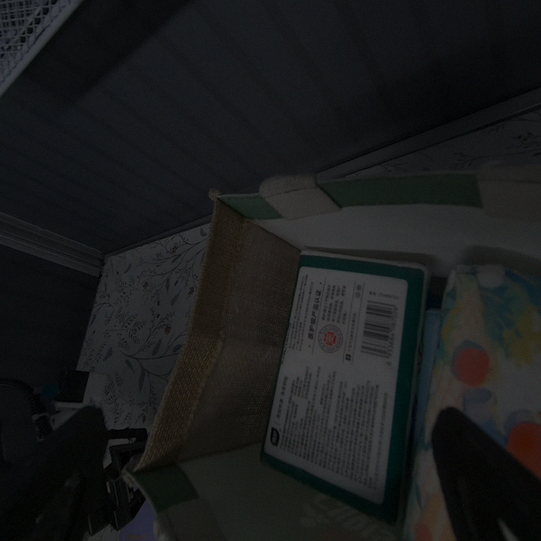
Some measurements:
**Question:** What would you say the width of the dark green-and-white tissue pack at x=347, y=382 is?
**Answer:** 3.4 inches

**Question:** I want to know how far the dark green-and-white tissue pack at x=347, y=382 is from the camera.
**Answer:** 8.4 inches

